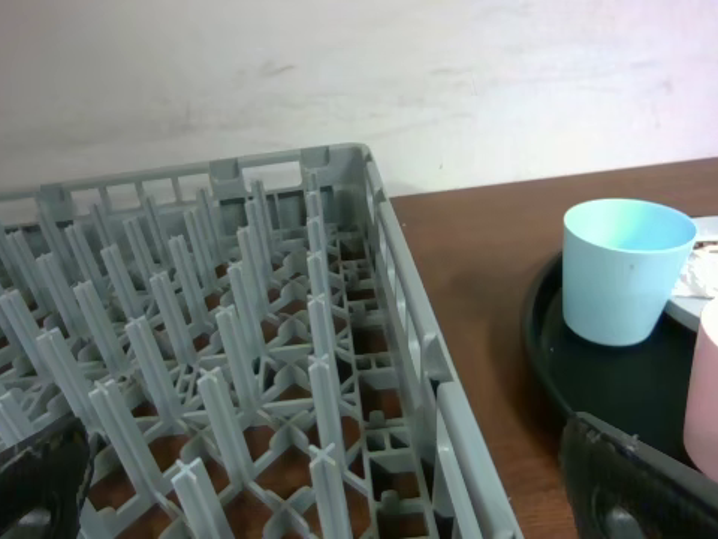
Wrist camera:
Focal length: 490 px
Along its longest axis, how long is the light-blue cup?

102 millimeters

